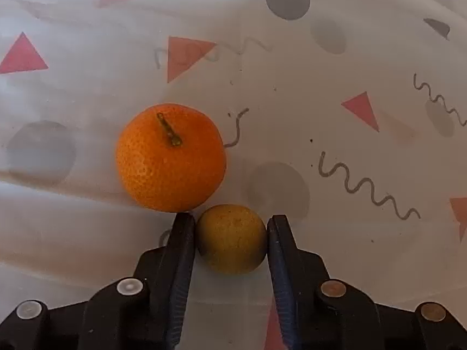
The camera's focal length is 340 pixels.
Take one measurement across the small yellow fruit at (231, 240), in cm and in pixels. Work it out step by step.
Actual size ≈ 2.5 cm
Endpoints: (231, 204), (231, 274)
Size in the image = 274 - 204 = 70 px
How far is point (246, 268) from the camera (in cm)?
11.2
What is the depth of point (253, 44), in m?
0.18
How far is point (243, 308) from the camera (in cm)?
11.6
